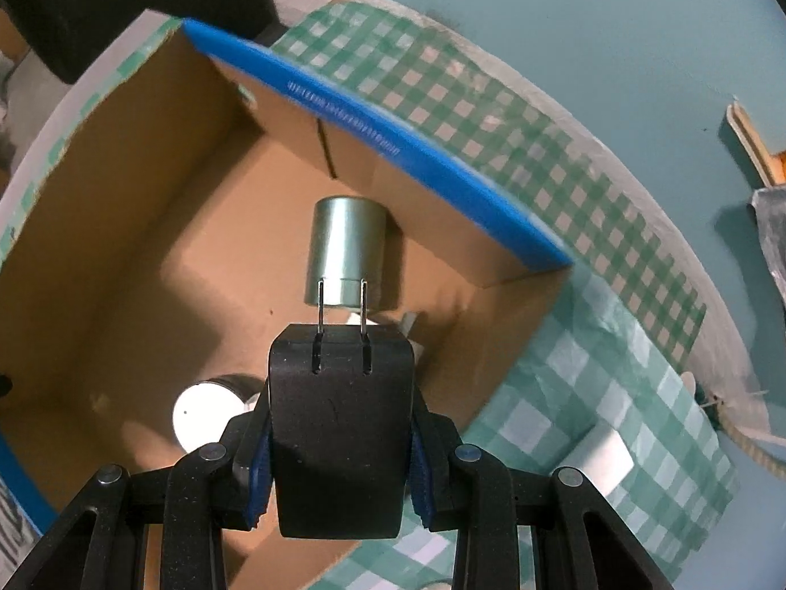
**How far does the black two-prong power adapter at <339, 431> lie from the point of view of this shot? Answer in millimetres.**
84

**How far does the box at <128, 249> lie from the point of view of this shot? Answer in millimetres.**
229

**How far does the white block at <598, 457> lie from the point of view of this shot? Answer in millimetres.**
184

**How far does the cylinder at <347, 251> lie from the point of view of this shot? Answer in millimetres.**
191

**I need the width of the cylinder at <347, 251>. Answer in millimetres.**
42

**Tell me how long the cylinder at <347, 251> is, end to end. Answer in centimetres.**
6

